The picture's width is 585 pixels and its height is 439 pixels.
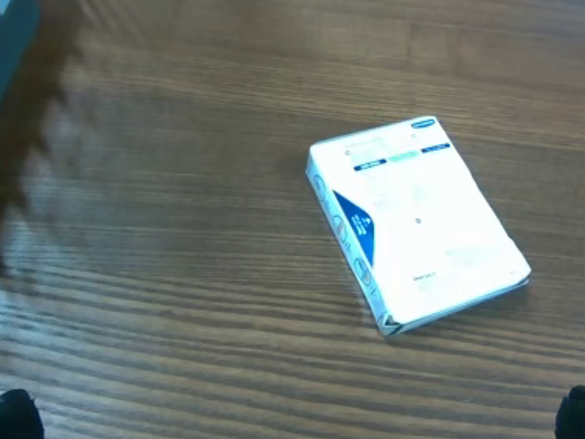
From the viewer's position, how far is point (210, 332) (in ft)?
0.798

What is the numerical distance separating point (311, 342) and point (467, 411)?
81mm

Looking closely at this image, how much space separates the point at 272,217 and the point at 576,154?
203 millimetres

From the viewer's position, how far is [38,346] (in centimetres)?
23.4

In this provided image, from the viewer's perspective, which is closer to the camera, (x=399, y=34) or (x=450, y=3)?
(x=399, y=34)

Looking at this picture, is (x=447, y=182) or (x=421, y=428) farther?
(x=447, y=182)

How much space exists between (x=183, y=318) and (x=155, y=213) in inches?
2.46

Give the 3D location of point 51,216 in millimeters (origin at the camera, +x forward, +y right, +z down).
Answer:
(268, -127, -1)

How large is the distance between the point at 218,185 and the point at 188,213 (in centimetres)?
2.4

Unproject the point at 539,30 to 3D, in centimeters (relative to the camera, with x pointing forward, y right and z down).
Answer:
(38.0, 18.7, -14.3)

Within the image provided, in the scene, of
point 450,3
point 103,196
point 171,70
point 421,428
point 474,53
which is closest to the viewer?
point 421,428

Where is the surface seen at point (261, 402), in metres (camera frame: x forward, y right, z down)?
(0.229, -0.014, 0.084)

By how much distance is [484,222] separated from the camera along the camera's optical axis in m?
0.259

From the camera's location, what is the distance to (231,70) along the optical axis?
33.2cm

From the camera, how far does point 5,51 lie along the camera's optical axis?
28.5 cm

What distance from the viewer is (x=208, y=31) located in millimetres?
348

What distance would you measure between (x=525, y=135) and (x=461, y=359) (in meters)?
0.162

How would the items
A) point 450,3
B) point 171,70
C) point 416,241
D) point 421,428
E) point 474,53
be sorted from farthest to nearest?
point 450,3 > point 474,53 > point 171,70 > point 416,241 > point 421,428

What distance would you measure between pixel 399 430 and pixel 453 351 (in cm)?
4.9

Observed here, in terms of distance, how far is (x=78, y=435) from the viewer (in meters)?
0.216

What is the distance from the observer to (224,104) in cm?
31.6

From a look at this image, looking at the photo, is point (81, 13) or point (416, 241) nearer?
point (416, 241)

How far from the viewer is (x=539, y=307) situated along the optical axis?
0.864 ft
